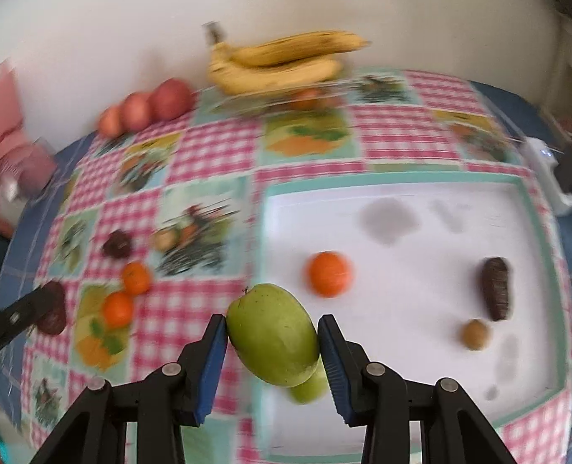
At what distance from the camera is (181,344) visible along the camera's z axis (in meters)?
0.21

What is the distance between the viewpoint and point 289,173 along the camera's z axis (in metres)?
0.27

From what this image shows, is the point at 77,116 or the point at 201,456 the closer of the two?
the point at 201,456

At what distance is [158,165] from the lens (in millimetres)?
329

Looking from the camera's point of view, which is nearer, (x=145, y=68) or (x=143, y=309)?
(x=143, y=309)

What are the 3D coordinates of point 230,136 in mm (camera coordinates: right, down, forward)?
(-73, -131, 326)

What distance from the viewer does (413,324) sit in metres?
0.18

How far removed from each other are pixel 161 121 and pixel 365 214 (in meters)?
0.40

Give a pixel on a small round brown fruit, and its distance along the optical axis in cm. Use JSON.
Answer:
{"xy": [476, 334], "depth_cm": 14.8}

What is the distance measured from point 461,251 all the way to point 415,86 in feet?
0.97

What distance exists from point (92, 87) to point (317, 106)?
1.625ft

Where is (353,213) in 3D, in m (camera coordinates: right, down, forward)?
(0.064, -0.019, 0.239)

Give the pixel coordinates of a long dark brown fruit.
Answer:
[495,288]

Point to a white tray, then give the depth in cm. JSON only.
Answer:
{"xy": [397, 299], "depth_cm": 19.5}

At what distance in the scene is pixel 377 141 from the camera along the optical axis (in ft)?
0.91

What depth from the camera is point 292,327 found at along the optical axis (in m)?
0.10

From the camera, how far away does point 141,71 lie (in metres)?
0.38

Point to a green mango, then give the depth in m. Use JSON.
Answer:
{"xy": [275, 334], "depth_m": 0.099}

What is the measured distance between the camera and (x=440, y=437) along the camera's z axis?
44 mm

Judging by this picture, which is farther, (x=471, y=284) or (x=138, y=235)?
(x=138, y=235)

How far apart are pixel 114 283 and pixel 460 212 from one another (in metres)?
0.40
